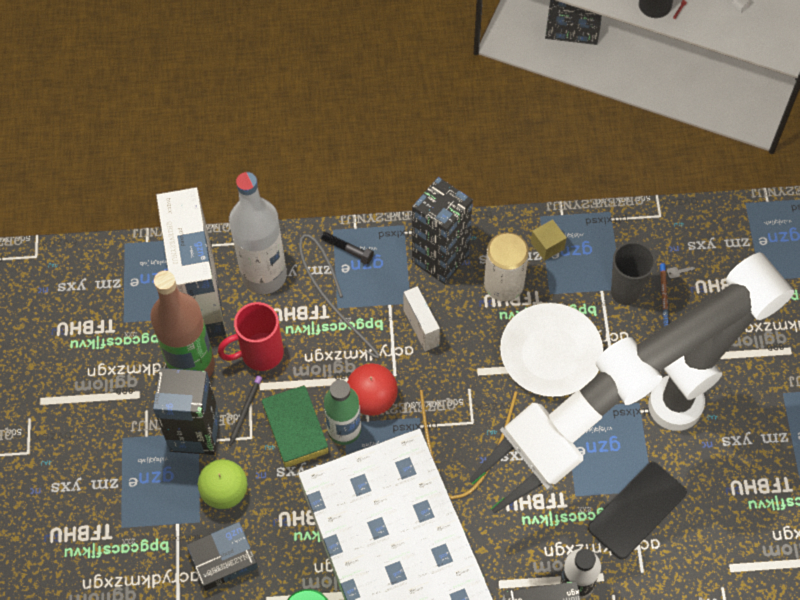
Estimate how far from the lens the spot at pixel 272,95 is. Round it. roughly 3.7 meters
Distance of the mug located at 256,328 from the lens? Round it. roughly 2.5 meters
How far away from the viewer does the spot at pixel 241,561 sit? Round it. roughly 2.3 meters
